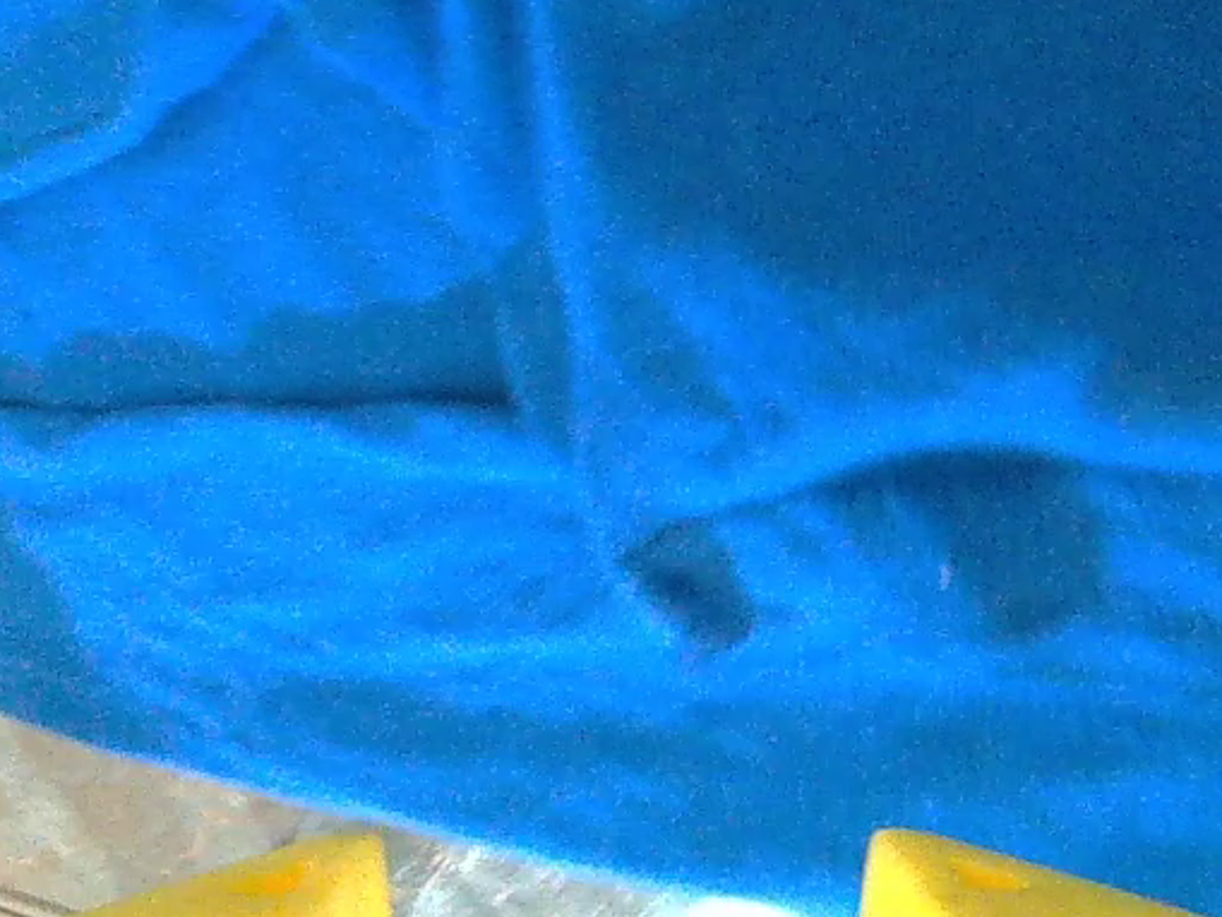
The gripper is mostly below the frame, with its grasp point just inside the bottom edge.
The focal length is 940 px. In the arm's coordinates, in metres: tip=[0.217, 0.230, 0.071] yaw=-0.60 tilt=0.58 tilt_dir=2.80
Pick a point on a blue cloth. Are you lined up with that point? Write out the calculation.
Blue cloth: pixel (637, 555)
Where the gripper would land: (803, 627)
Gap right in the image: about -0.022 m
Gap up in the image: about 0.008 m
Image right, in the arm's axes = (cos(yaw), sin(yaw)) = (cos(-0.60), sin(-0.60)) = (0.825, -0.565)
Image up, in the arm's axes = (-sin(yaw), cos(yaw)) = (0.565, 0.825)
Move = gap right * image right + gap up * image up = -0.022 * (0.825, -0.565) + 0.008 * (0.565, 0.825) = (-0.014, 0.019) m
Target = tip + move = (0.217, 0.230) + (-0.014, 0.019) = (0.203, 0.249) m
Length of the move = sqrt((-0.014)^2 + 0.019^2) = 0.024 m
Lined up (within 0.02 m)? 0.024 >= 0.02, so no
